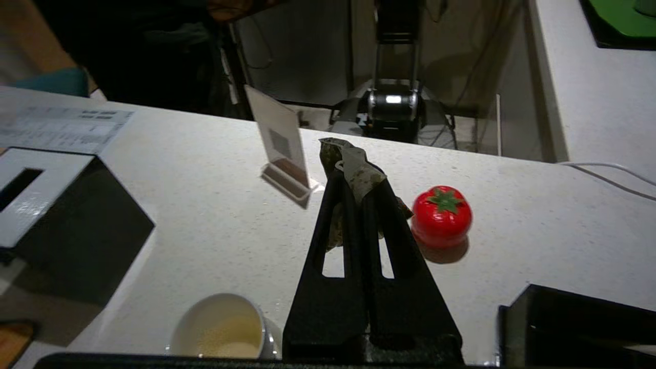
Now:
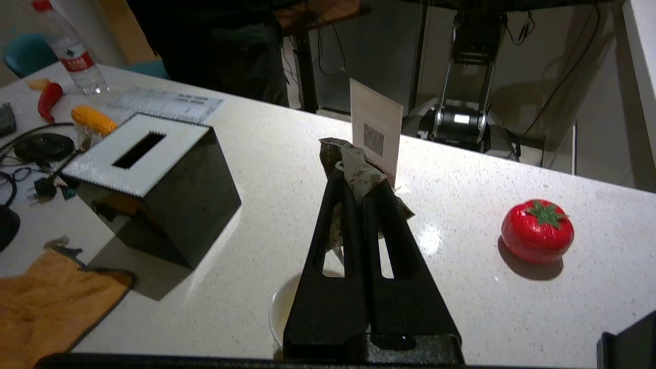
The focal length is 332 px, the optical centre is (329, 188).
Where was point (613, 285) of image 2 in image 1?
[511, 257]
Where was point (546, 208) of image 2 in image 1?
[446, 195]
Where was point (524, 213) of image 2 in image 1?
[426, 202]
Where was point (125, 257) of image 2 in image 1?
[25, 304]
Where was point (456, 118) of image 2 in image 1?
[388, 99]
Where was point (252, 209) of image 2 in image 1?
[167, 230]
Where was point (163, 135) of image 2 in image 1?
[40, 170]
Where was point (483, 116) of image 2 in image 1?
[413, 94]
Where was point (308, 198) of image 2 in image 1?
[225, 210]
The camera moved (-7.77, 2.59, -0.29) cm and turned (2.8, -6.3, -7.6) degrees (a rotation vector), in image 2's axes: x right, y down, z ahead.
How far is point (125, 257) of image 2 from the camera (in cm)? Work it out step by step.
Match in image 1: (25, 304)
Lens distortion: small
Corrected for the turn = (25, 304) rotated by (-2.8, 6.3, 7.6) degrees = (70, 275)
Parallax in x = 70 - 125 = -55 px
Pixels from centre = 70 - 329 = -259 px
Depth = (focal length * move right - pixels from centre * move ahead) / parallax = (332 * (-7.77) - (-259) * (-0.29)) / (-55) = (-2579.64 - 75.11) / (-55) = -2654.75 / (-55) = 48.3 cm
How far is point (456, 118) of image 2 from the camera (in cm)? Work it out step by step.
Match in image 1: (388, 99)
Lens distortion: small
Corrected for the turn = (388, 99) rotated by (-2.8, 6.3, 7.6) degrees = (436, 125)
Parallax in x = 436 - 456 = -20 px
Pixels from centre = 436 - 329 = 107 px
Depth = (focal length * move right - pixels from centre * move ahead) / parallax = (332 * (-7.77) - 107 * (-0.29)) / (-20) = (-2579.64 - (-31.03)) / (-20) = -2548.61 / (-20) = 127.4 cm
